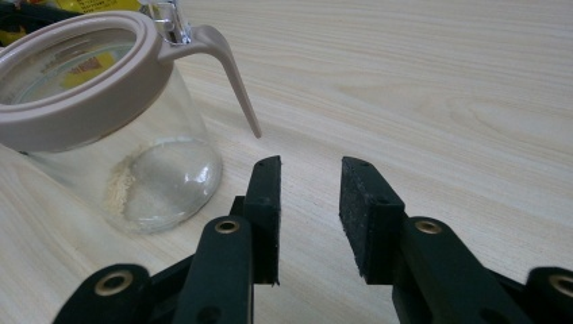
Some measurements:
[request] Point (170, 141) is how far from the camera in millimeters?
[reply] Somewhere near 148 millimetres.
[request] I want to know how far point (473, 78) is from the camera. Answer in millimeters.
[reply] Its depth is about 213 millimetres.
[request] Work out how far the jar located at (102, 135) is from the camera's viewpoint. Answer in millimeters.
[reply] Close to 112 millimetres.
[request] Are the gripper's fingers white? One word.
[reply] Black
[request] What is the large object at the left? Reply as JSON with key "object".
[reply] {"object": "jar"}
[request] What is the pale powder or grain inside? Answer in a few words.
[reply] in the clear jar
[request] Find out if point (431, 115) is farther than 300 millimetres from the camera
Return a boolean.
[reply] false
